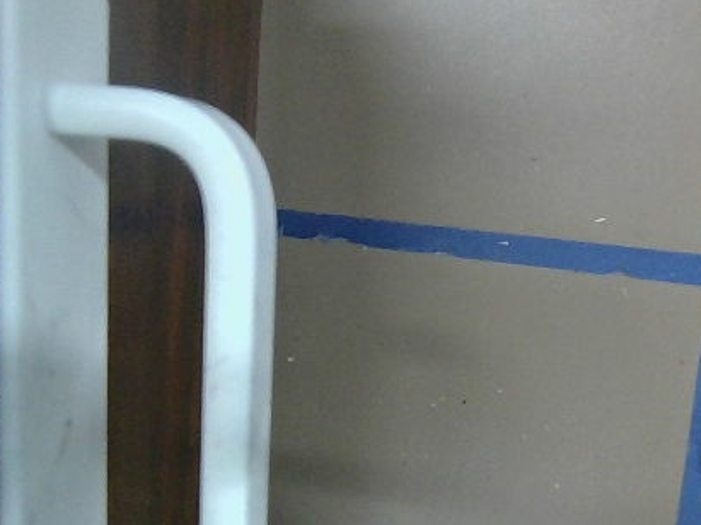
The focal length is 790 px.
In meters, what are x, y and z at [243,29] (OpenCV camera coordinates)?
(-0.034, -0.074, 0.255)

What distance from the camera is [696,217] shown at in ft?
0.780

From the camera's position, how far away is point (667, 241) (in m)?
0.241

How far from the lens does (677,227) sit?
0.786 feet

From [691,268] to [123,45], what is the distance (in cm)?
17.5

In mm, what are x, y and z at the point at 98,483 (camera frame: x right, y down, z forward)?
(-47, 41, 151)

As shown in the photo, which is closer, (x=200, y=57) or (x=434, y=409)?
(x=200, y=57)

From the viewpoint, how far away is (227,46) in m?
0.242

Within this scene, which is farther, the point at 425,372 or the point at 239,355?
the point at 425,372

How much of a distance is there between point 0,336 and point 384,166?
15.8 cm

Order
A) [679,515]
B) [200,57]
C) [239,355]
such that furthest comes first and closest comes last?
[679,515], [200,57], [239,355]

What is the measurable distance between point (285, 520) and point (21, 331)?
18.3 centimetres

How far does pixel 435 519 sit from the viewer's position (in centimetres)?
27.4

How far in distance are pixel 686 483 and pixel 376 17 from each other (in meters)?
0.181

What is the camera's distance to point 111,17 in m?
0.167

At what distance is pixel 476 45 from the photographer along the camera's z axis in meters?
0.252

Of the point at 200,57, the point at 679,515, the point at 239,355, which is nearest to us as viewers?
the point at 239,355

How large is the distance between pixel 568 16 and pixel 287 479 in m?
0.186

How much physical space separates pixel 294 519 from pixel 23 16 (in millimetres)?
212

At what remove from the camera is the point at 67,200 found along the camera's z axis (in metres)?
0.137

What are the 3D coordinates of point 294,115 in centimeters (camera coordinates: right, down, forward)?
(-1.9, -5.0, 27.3)

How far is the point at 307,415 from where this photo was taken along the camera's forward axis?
11.16 inches

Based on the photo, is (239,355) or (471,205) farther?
(471,205)
